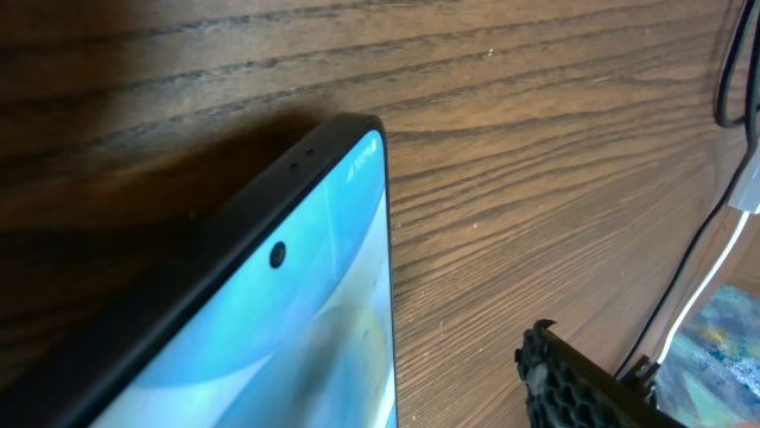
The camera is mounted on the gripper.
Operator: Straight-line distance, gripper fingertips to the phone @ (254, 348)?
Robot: 4.3cm.
